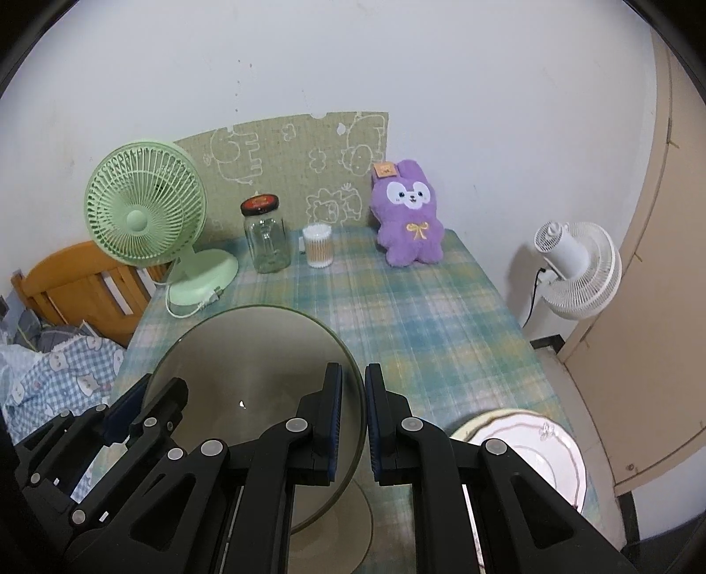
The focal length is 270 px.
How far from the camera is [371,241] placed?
1.933ft

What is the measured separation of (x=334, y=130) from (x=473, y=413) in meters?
0.543

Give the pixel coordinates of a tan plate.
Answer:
[353, 521]

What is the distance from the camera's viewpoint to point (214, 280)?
480mm

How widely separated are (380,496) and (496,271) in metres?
0.756

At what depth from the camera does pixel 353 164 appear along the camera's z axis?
52.0 cm

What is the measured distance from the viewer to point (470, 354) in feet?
1.212

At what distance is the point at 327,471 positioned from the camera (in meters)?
0.063

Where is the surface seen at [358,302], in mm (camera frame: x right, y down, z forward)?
(13, 0, 455)

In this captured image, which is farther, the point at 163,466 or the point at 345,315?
the point at 345,315

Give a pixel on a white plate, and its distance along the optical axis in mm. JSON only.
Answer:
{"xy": [561, 446], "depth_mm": 205}

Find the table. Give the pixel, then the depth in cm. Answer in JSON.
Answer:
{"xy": [419, 318], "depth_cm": 42.5}

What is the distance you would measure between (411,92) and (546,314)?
107.1 centimetres

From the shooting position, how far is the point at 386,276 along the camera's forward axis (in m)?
0.501

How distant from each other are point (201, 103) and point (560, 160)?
894mm

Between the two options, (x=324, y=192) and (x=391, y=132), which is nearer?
(x=391, y=132)

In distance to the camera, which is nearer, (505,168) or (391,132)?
(391,132)

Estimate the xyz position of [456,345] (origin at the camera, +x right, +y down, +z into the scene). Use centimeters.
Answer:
(15.7, 6.4, 38.2)

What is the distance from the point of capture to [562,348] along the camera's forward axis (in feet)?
3.635

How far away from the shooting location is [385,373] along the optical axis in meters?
0.355
